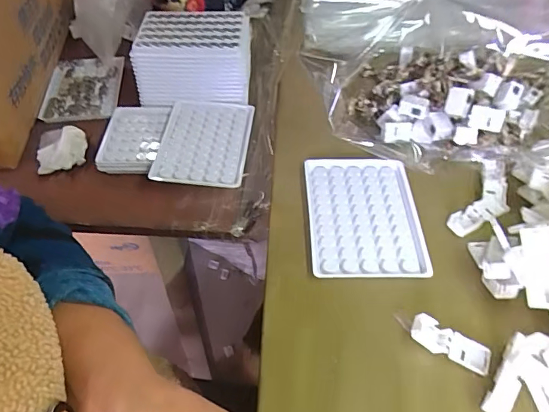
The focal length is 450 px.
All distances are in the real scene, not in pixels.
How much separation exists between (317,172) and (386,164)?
0.220ft

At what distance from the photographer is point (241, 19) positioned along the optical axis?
0.53 metres

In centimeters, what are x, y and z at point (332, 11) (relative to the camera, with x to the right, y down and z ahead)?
(8.0, -26.9, 62.3)

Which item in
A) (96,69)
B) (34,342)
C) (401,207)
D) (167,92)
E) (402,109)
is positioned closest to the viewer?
(34,342)

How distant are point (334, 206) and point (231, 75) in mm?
209

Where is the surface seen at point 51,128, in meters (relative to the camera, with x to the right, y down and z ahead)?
(-0.262, -0.091, 0.524)

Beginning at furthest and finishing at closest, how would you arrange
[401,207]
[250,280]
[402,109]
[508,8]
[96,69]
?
[250,280] > [508,8] > [96,69] > [402,109] > [401,207]

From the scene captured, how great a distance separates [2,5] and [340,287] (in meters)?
0.46

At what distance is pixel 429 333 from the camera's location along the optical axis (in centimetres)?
31.8

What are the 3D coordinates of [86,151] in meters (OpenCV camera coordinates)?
(-0.210, -0.061, 0.500)

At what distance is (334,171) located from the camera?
428 mm

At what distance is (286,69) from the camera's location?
21.34 inches

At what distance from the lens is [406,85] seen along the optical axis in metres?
0.46

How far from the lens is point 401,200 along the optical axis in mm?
404

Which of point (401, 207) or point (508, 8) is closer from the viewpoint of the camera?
point (401, 207)

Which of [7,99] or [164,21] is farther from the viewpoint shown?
[164,21]

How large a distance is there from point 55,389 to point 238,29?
16.87 inches

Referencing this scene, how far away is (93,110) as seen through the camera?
0.55 m

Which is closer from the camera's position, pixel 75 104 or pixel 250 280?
pixel 75 104

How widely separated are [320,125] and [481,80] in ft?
0.53

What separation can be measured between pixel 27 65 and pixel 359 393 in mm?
504

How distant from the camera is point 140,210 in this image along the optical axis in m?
0.45

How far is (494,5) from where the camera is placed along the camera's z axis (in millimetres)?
730
